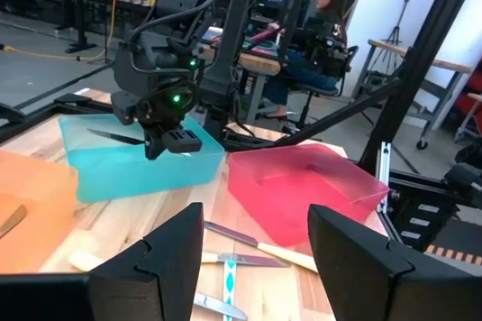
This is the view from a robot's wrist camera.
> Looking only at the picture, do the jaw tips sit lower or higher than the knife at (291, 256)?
higher
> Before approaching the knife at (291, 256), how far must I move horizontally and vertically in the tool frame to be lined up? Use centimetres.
right: 7.8 centimetres, down: 21.0 centimetres
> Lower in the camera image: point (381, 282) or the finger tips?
point (381, 282)
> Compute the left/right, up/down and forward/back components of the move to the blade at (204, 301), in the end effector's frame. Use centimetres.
left: 3.8 centimetres, down: 20.5 centimetres, forward: 16.3 centimetres
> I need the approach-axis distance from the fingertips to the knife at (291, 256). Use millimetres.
approximately 252 millimetres
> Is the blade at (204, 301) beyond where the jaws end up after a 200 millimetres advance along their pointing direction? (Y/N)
N
